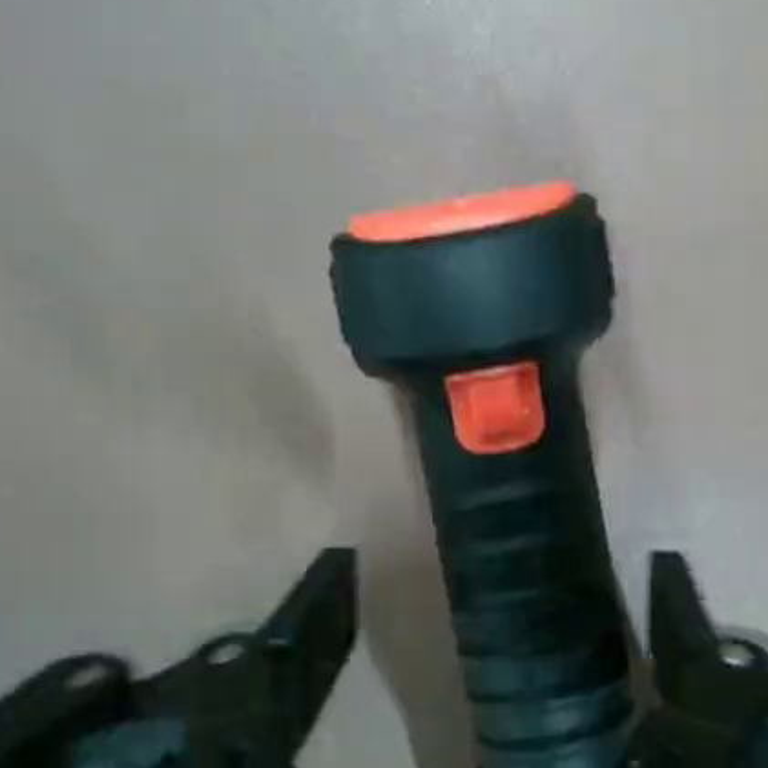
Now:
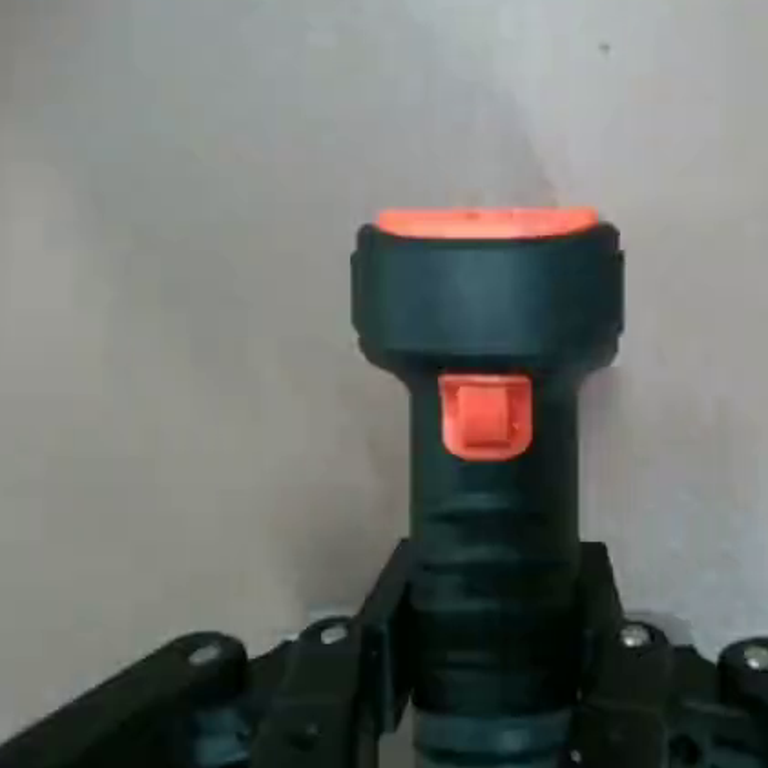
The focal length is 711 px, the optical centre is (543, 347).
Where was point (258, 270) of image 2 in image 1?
[174, 179]
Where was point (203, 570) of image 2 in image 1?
[84, 524]
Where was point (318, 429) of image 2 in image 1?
[236, 371]
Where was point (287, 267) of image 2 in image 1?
[211, 178]
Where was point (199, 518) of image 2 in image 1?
[83, 465]
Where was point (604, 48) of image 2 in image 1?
out of view
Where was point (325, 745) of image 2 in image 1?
on the gripper
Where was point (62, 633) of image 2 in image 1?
out of view
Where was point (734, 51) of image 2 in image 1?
out of view
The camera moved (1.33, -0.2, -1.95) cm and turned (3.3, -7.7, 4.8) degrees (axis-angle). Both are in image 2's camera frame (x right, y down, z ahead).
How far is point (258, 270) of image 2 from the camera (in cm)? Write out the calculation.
In image 1: (174, 179)
Lens distortion: small
Without the rotation = (174, 179) rotated by (-3.3, 7.7, -4.8) degrees = (281, 255)
Shift in x = 281 − 258 = 23 px
Pixels from centre = 281 − 543 = -262 px
Depth = (focal length × move right − pixels from centre × move ahead) / shift = (711 × 1.33 − (-262) × (-1.95)) / 23 = (945.63 − 510.9) / 23 = 434.73 / 23 = 18.9 cm
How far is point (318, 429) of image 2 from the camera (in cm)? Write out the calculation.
In image 1: (236, 371)
Lens distortion: small
Without the rotation = (236, 371) rotated by (-3.3, 7.7, -4.8) degrees = (347, 431)
Shift in x = 347 − 318 = 29 px
Pixels from centre = 347 − 543 = -196 px
Depth = (focal length × move right − pixels from centre × move ahead) / shift = (711 × 1.33 − (-196) × (-1.95)) / 29 = (945.63 − 382.2) / 29 = 563.43 / 29 = 19.4 cm
